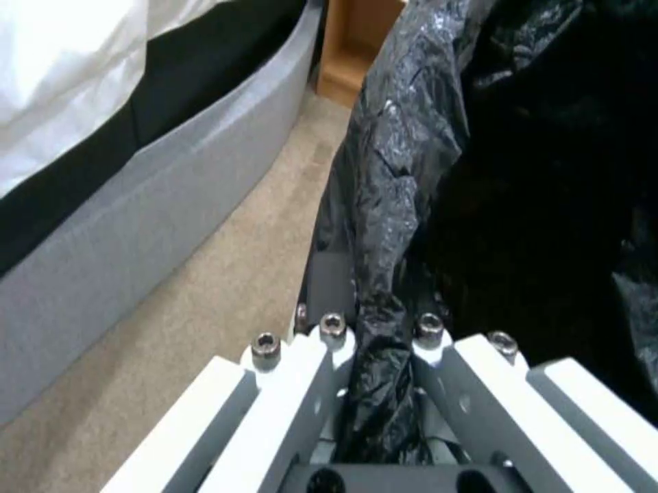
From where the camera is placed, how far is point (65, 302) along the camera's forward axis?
1.395 feet

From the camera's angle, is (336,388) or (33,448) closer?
(336,388)

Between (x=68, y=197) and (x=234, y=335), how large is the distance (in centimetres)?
28.1

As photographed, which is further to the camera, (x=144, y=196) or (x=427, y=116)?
(x=144, y=196)

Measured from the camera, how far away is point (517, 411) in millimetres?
61

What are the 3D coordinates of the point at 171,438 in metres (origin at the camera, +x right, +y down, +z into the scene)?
(-0.029, 0.027, 0.061)

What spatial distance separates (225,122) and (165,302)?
25.8 cm

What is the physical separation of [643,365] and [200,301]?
1.876ft

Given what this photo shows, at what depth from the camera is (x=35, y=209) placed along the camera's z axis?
343mm

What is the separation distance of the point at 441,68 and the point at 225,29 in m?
0.53

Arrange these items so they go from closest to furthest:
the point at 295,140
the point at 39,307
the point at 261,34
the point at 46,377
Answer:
the point at 39,307
the point at 46,377
the point at 261,34
the point at 295,140

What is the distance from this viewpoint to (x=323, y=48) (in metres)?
1.03

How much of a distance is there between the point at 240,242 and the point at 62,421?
35.2 cm

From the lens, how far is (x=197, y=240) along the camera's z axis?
0.64 meters

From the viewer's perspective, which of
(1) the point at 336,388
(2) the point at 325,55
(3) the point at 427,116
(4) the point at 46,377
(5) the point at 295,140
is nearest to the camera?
(1) the point at 336,388

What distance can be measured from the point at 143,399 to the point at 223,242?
26.5 centimetres

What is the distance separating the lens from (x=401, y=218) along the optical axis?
0.10 m

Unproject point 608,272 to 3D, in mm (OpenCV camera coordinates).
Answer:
(170, 12, 202)

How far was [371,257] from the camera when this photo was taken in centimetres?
9.7

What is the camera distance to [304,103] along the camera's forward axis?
1.05 meters

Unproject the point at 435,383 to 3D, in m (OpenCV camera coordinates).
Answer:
(0.027, 0.027, 0.086)

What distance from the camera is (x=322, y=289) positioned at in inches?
3.83
